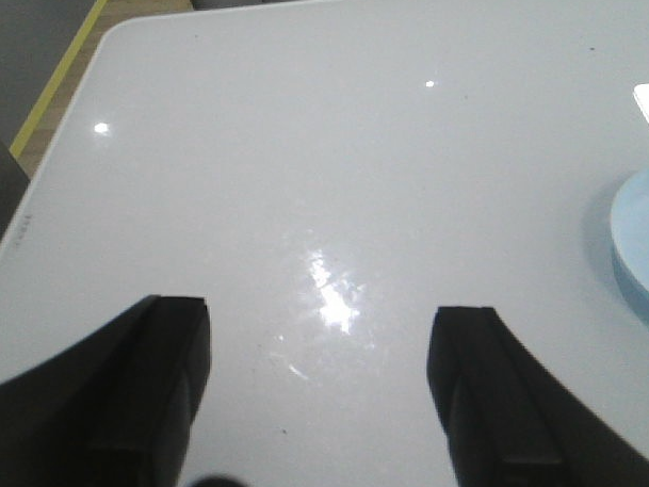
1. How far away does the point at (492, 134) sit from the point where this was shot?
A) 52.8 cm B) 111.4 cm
A)
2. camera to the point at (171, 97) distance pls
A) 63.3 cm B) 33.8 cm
A)
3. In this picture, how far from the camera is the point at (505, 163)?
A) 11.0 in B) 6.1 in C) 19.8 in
C)
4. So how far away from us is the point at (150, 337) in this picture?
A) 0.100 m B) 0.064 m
A)
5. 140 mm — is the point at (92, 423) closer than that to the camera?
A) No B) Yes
B)
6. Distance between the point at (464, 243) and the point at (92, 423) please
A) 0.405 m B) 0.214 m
A)
